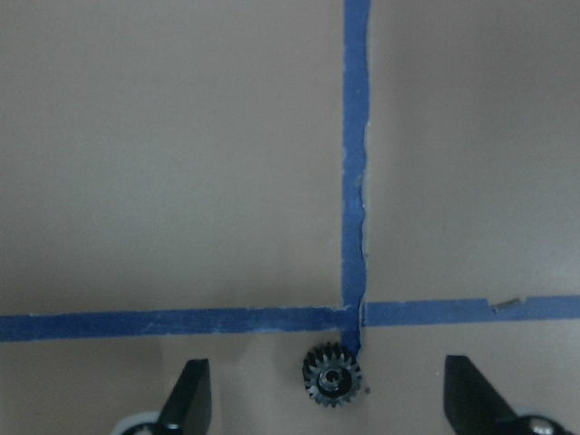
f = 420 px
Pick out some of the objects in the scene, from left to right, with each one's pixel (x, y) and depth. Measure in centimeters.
blue tape: [13, 328]; 16.6 cm
black gear: [332, 374]; 17.8 cm
blue tape: [356, 12]; 15.3 cm
blue tape: [436, 312]; 18.0 cm

